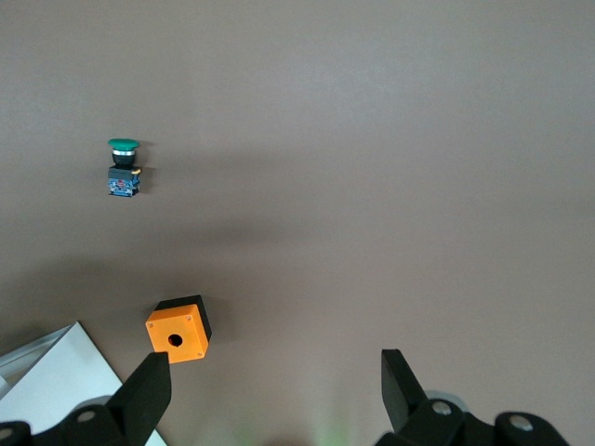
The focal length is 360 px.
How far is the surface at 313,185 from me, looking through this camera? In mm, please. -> Roughly 544 millimeters.
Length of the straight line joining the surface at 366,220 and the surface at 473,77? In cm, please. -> Roughly 25.5 centimeters in a straight line.
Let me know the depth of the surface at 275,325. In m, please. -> 0.611 meters, roughly.
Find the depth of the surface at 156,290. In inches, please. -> That's 23.0 inches.
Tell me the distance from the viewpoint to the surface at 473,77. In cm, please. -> The depth is 50.7 centimeters.
